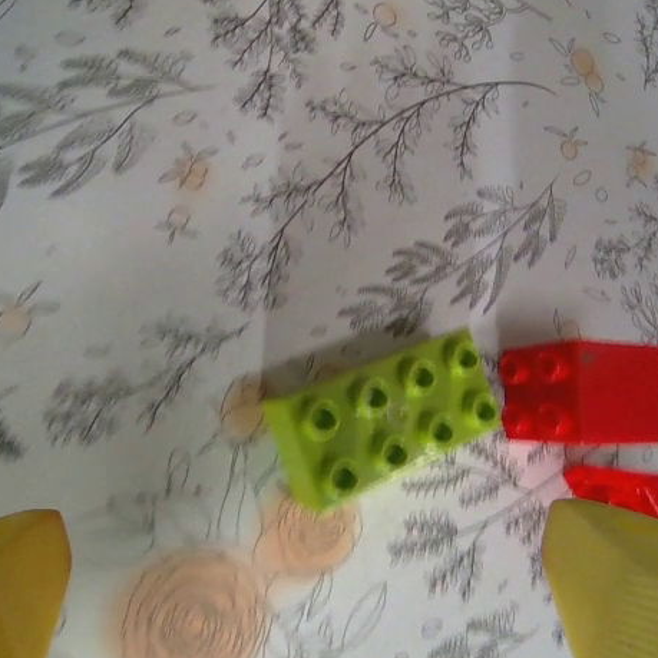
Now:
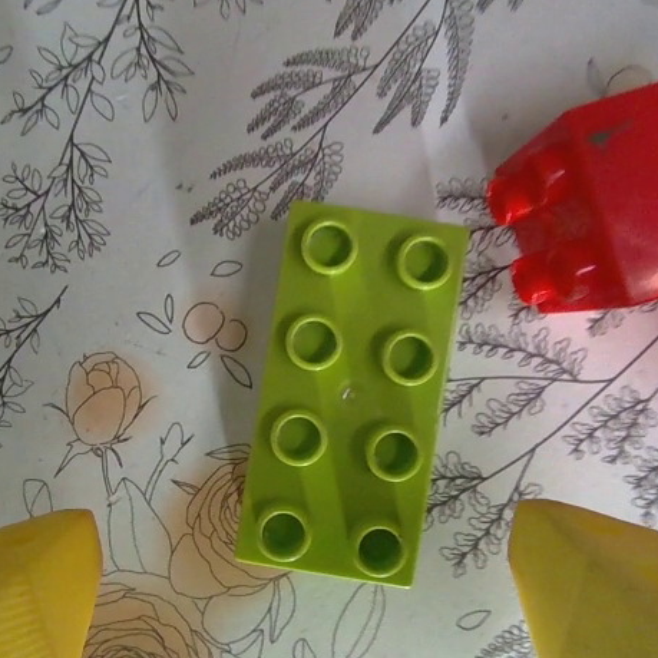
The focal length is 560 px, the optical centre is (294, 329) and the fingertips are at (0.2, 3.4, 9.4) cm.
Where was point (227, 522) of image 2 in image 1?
[303, 522]
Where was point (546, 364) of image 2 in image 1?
[503, 471]
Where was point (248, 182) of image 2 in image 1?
[377, 303]
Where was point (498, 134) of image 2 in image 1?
[507, 330]
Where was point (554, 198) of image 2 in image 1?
[553, 378]
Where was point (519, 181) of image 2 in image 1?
[527, 361]
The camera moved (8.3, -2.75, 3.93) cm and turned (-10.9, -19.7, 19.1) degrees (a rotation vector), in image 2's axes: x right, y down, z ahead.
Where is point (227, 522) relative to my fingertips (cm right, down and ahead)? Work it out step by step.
Match in image 1: (303, 522)
Lens distortion: small
With the camera's turn undone = (303, 522) rotated by (10.9, 19.7, -19.1) degrees = (546, 374)
Disparity in x = 546 − 227 = 319 px
Pixels from centre = 546 − 294 = 252 px
Depth = (focal length × move right − pixels from centre × move ahead) / disparity = (560 × 8.3 − 252 × 3.93) / 319 = (4648 − 990.36) / 319 = 3657.64 / 319 = 11.5 cm
Right of the camera = (x − centre x) × depth / focal length = (227 − 294) × 11.5 / 560 = -1.4 cm
Down from the camera = (y − centre y) × depth / focal length = (522 − 329) × 11.5 / 560 = 4.0 cm
Offset = (right, down, depth) − fingertips = (-1.4, 4.0, 11.5) − (0.2, 3.4, 9.4) = (-1.6, 0.6, 2.1) cm
Would closing now pinch that exact spot? no
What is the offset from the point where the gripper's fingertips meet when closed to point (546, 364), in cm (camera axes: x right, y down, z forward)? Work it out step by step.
Match in image 1: (503, 471)
Lens distortion: small
With the camera's turn undone = (503, 471) rotated by (10.9, 19.7, -19.1) degrees = (783, 254)
Disparity in x = 783 − 546 = 237 px
Pixels from centre = 783 − 294 = 489 px
Depth = (focal length × move right − pixels from centre × move ahead) / disparity = (560 × 8.3 − 489 × 3.93) / 237 = (4648 − 1921.77) / 237 = 2726.23 / 237 = 11.5 cm
Right of the camera = (x − centre x) × depth / focal length = (546 − 294) × 11.5 / 560 = 5.2 cm
Down from the camera = (y − centre y) × depth / focal length = (364 − 329) × 11.5 / 560 = 0.7 cm
Offset = (right, down, depth) − fingertips = (5.2, 0.7, 11.5) − (0.2, 3.4, 9.4) = (5.0, -2.7, 2.1) cm
Would closing now pinch that exact spot? no
